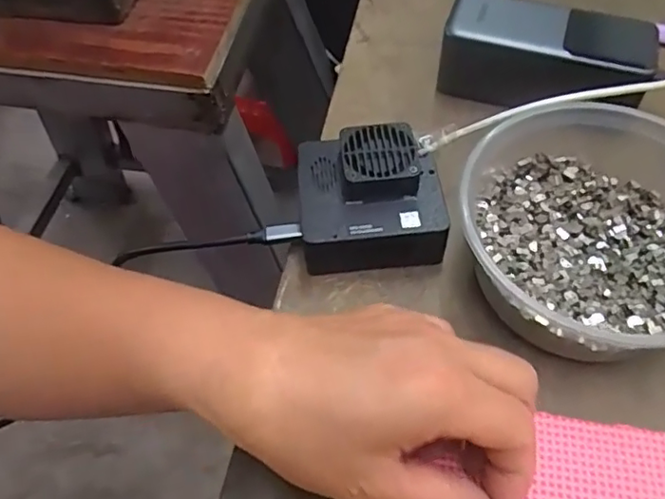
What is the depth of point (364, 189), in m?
0.299
